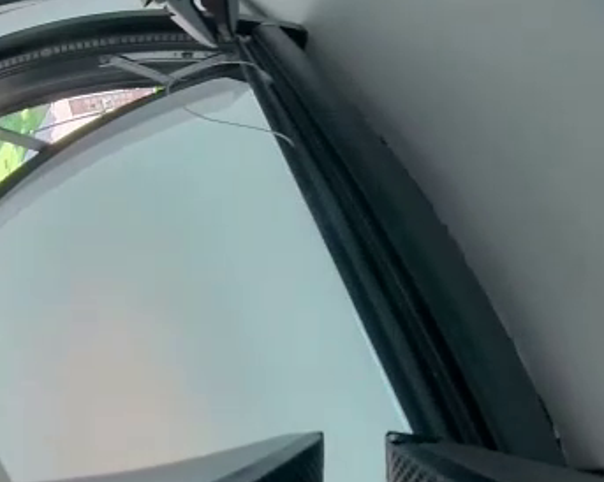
I'm trying to figure out if the surface at (185,248) or the surface at (437,271) is closer to the camera. Which?
surface at (437,271)
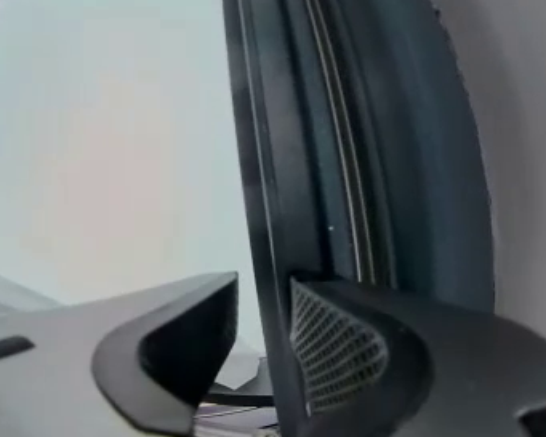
I'm trying to figure out if the surface at (292,128) or the surface at (189,216) is closer to the camera. Which?
surface at (292,128)
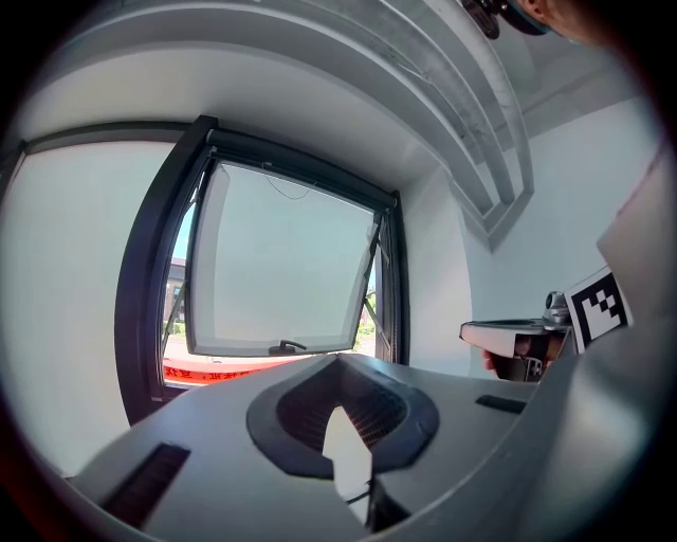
I'm trying to figure out if the surface at (209,240) or the surface at (200,179) is closer to the camera. Which?
surface at (200,179)
